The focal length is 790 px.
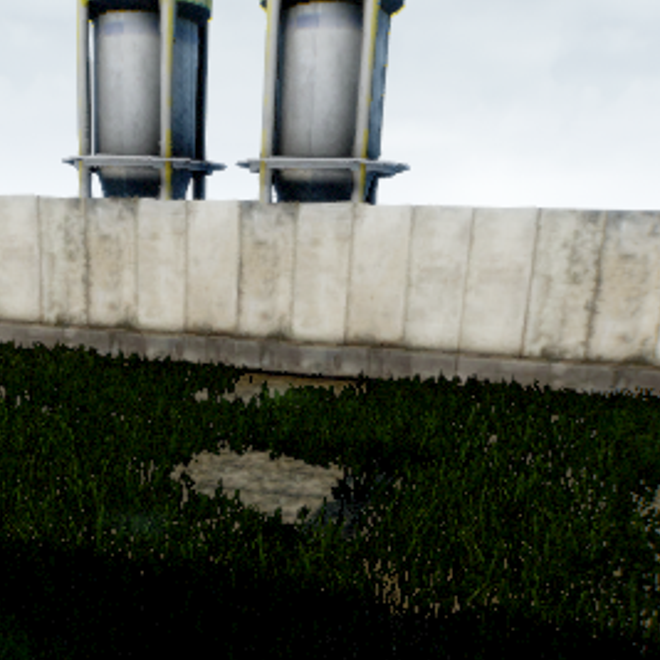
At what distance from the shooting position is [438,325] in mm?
17344

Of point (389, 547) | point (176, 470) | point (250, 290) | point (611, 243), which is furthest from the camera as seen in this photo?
point (250, 290)

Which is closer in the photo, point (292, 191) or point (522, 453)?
point (522, 453)

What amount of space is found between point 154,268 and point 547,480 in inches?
427

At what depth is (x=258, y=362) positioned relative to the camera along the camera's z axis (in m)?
18.0

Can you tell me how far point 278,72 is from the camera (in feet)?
76.9

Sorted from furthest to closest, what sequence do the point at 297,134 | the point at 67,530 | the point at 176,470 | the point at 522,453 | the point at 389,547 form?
the point at 297,134 → the point at 522,453 → the point at 176,470 → the point at 389,547 → the point at 67,530

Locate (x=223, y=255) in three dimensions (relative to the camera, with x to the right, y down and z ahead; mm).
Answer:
(-2434, -1595, 17864)

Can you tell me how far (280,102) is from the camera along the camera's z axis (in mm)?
23980

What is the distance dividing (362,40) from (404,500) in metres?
16.9

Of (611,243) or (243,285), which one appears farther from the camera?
(243,285)

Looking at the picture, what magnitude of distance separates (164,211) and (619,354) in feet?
32.9

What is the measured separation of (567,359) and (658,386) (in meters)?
1.80

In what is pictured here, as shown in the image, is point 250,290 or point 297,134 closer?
point 250,290

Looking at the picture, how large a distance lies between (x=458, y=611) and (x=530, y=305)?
1120 cm

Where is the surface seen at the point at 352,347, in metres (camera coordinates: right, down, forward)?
(0.41, 0.44, 17.63)

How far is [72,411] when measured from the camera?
12.1 meters

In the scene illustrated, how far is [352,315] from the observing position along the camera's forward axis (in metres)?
17.6

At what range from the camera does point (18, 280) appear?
18679 mm

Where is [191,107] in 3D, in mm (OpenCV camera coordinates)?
(-4409, -6748, 25361)

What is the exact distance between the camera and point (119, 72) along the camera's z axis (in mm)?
24105

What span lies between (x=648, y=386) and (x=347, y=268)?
6505 millimetres

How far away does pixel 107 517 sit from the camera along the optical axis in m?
8.17
